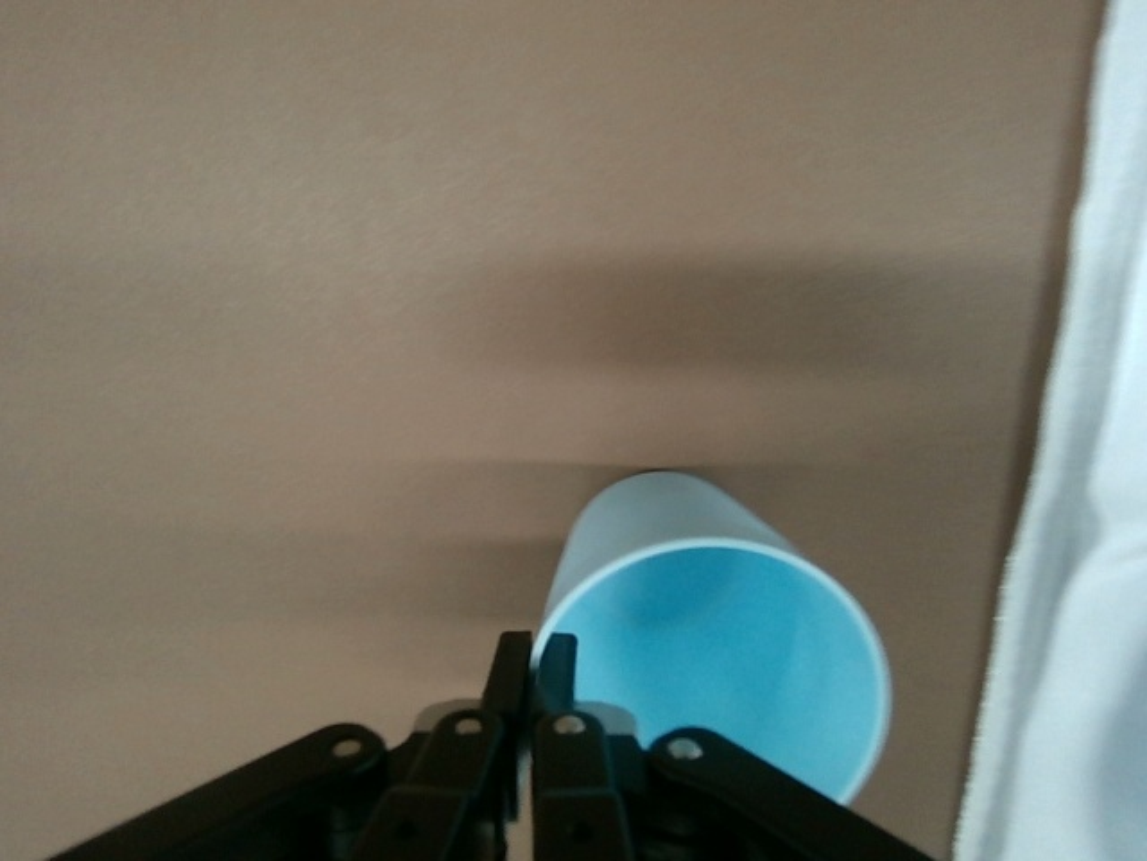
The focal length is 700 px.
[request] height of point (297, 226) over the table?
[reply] 0.0 inches
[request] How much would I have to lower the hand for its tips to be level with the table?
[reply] 2.2 inches
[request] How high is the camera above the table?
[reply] 8.0 inches
